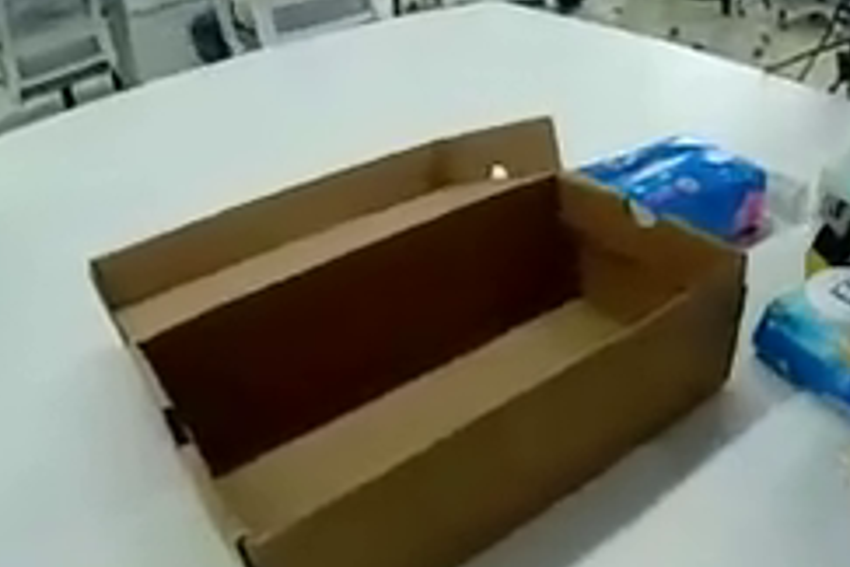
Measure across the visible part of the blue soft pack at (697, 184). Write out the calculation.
True size: about 12.6 cm
Edge pixels: (617, 154), (765, 210)
Size in pixels = sqrt((765 - 617)^2 + (210 - 154)^2) = 158 px
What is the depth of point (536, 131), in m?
0.496
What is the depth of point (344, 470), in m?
0.390
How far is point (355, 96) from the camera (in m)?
0.916
